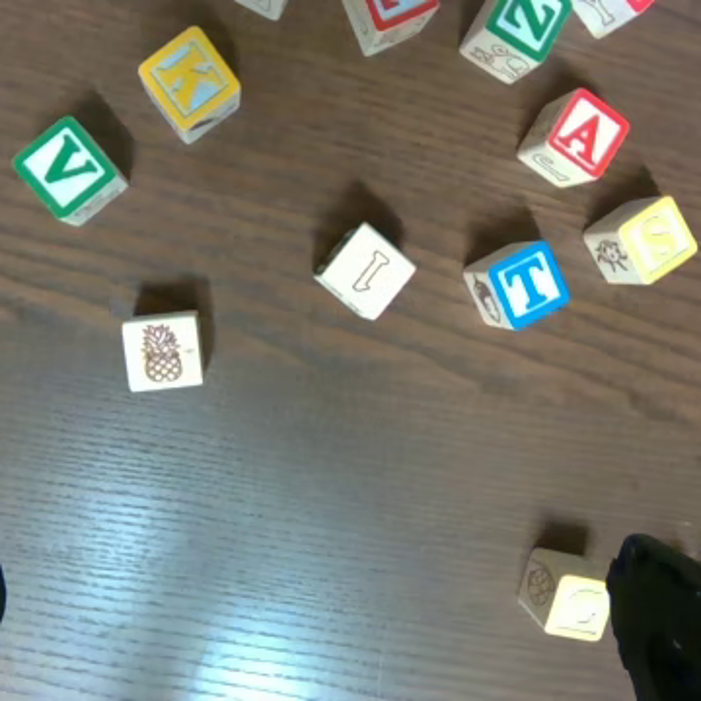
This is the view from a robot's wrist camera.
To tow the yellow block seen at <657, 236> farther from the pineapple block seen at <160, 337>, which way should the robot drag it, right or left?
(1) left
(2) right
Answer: (2)
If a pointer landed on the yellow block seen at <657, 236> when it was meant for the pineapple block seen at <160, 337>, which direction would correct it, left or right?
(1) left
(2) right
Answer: (1)
